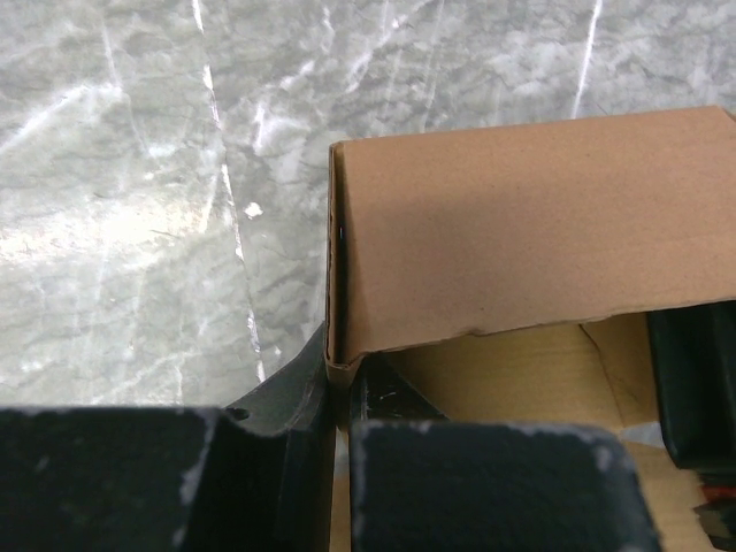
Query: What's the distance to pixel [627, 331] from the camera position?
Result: roughly 17 cm
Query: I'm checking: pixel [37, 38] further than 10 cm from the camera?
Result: yes
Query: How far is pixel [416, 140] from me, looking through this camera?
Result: roughly 12 cm
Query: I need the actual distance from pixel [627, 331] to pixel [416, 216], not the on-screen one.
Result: roughly 12 cm
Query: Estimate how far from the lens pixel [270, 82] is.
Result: roughly 19 cm
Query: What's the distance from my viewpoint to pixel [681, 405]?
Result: roughly 14 cm
